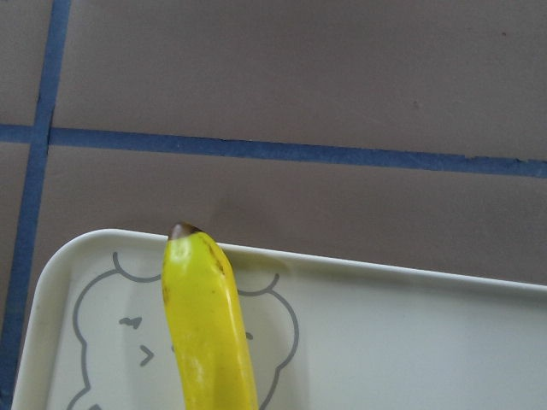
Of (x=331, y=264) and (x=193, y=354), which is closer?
(x=193, y=354)

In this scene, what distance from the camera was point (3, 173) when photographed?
21.1 cm

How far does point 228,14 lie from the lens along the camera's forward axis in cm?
22.9

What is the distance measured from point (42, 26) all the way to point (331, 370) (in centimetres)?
24.5

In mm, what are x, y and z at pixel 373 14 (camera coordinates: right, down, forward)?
(58, -113, 232)

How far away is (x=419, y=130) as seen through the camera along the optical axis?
8.76 inches

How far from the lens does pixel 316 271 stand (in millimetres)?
206

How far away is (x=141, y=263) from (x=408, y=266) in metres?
0.14

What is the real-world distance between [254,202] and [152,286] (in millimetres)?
68

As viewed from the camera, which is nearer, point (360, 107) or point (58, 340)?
point (58, 340)

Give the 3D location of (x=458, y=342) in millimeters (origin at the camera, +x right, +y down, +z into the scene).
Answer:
(95, 69, 204)

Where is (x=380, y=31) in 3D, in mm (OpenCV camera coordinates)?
(62, -103, 231)

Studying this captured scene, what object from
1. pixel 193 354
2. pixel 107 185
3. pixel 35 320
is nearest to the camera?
pixel 193 354

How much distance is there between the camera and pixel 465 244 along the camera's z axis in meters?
0.21

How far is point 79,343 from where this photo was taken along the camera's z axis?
0.647ft

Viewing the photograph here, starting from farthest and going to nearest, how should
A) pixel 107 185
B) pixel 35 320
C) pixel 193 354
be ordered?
pixel 107 185, pixel 35 320, pixel 193 354

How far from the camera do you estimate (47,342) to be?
0.19 metres

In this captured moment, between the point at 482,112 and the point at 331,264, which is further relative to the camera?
the point at 482,112

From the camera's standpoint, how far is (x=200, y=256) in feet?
0.57

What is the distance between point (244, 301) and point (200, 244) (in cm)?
4.6

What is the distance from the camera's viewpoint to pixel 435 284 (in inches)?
8.11

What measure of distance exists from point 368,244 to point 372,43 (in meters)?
0.12

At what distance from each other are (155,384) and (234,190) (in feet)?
0.34
